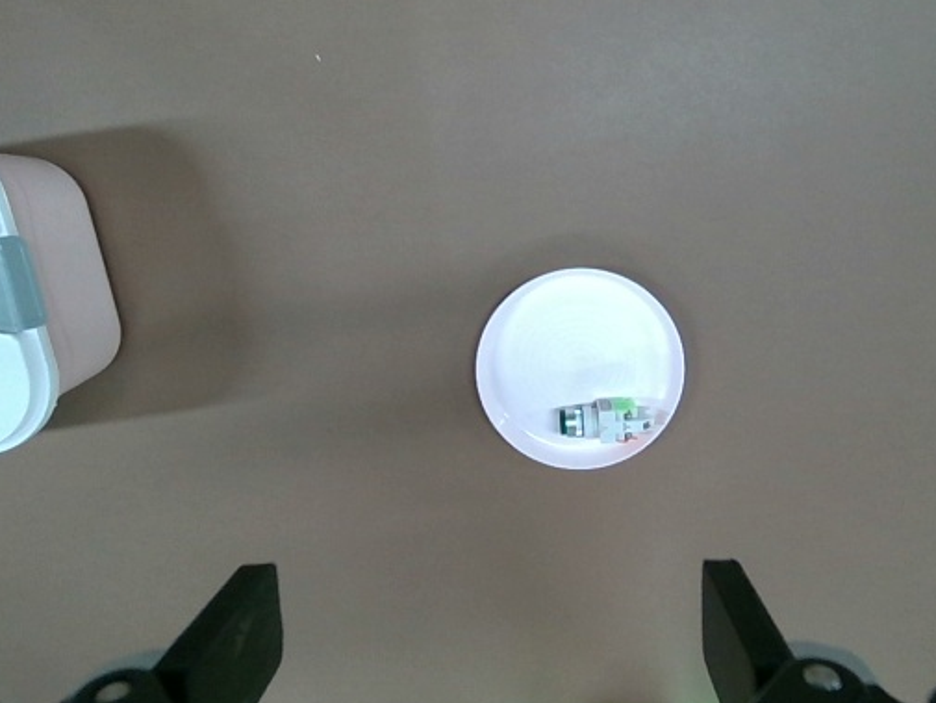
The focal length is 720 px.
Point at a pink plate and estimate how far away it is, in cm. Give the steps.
Pixel: (553, 349)
Edge pixels: (475, 369), (684, 369)
Size in the image = 684 − 475 = 209 px
True size ≈ 18.6 cm
Distance = focal length × true size / size in the image = 720 × 18.6 / 209 = 64.1 cm
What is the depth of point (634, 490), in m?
0.676
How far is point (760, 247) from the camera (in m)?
0.629
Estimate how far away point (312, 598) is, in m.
0.706
